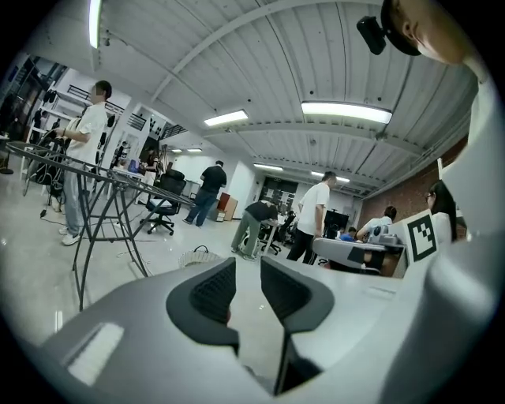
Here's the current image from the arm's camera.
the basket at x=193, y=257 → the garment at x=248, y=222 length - 1.1 metres
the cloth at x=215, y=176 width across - 0.5 metres
